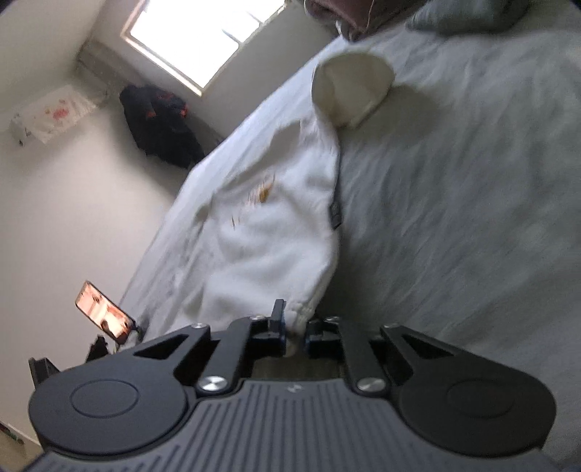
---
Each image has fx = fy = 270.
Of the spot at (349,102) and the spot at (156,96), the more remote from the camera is the spot at (156,96).
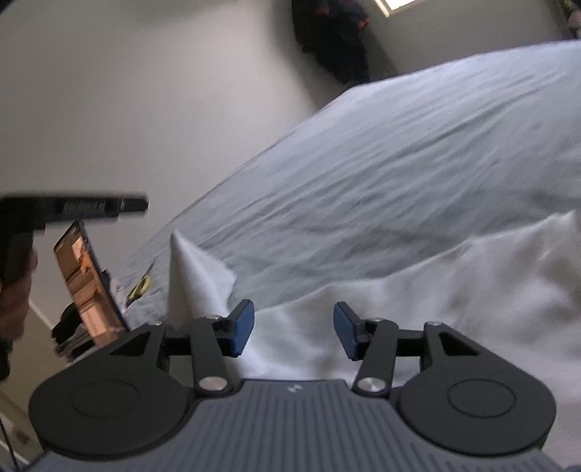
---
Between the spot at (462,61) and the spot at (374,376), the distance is 4 feet.
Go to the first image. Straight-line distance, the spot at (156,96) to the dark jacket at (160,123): 1 foot.
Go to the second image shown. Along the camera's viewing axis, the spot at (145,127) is 4 feet out.
